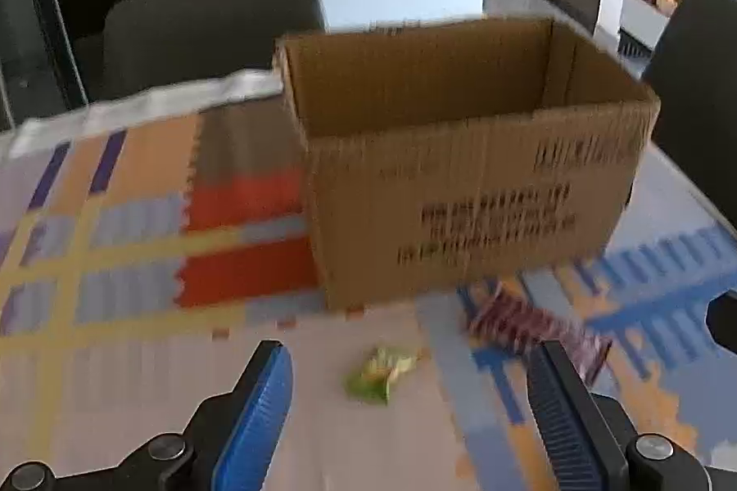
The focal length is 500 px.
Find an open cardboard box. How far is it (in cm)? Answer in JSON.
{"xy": [465, 150], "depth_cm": 27.6}
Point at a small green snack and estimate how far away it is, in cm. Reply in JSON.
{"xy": [383, 372], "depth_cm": 30.5}
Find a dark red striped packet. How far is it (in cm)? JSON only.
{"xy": [531, 326], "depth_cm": 33.9}
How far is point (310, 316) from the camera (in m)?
0.356
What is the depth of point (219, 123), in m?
0.561
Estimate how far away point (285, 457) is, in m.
0.276
